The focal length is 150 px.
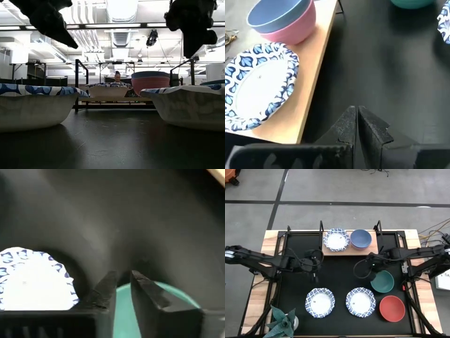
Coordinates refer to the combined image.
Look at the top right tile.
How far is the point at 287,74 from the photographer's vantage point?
0.26 meters

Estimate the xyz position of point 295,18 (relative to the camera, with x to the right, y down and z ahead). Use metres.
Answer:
(-0.079, -0.126, 0.293)

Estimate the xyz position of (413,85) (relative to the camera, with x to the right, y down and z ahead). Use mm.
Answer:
(143, 1, 279)

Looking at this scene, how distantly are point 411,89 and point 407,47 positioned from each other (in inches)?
3.91

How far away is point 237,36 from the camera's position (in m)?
2.45

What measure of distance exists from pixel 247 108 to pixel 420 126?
0.32 m

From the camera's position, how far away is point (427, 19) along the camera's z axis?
1.117ft

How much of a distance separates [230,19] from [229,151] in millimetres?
3359

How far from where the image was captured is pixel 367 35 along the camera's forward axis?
0.38m

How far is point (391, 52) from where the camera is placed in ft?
1.08

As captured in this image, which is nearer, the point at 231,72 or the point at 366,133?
the point at 366,133

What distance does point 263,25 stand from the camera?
284mm

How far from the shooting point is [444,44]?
298 millimetres

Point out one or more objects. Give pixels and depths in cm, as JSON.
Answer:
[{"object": "blue-patterned white bowl", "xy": [253, 87], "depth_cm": 34.1}]

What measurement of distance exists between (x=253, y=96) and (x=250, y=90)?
0.02 metres

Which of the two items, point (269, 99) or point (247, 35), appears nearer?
point (269, 99)

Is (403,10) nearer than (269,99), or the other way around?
(269,99)

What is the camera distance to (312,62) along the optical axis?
33.0 centimetres
